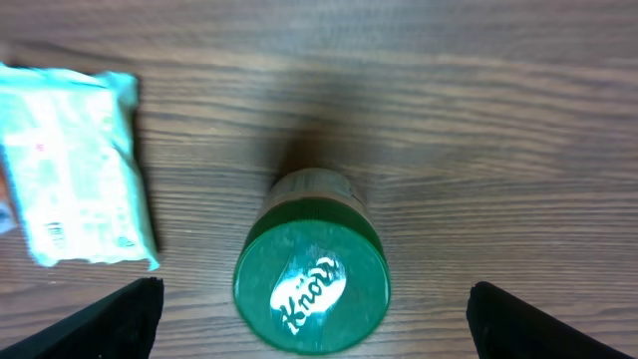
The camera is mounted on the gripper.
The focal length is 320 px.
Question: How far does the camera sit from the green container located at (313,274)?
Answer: Around 4.8 inches.

